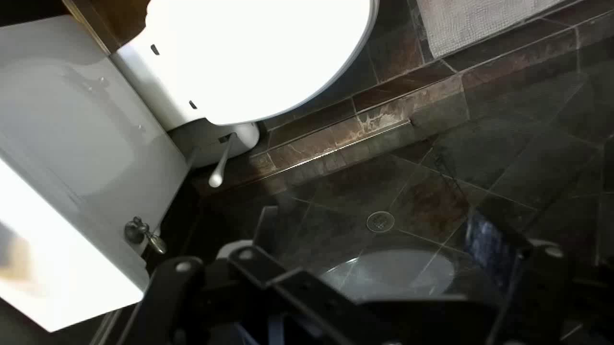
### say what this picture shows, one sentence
A tilted wrist-camera view of a bathroom with a white toilet, dark tiled flooring and black gripper parts along the bottom edge.

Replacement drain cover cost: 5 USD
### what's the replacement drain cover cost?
The replacement drain cover costs 5 USD.

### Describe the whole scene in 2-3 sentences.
The view is tilted, with a white toilet at the left and top and a metal lever on its tank. Dark stone-look tiles cover the floor, with a small round drain in them and a light mat at the top right. Black gripper hardware fills the bottom of the frame.

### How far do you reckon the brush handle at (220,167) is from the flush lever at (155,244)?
About 33.4 cm

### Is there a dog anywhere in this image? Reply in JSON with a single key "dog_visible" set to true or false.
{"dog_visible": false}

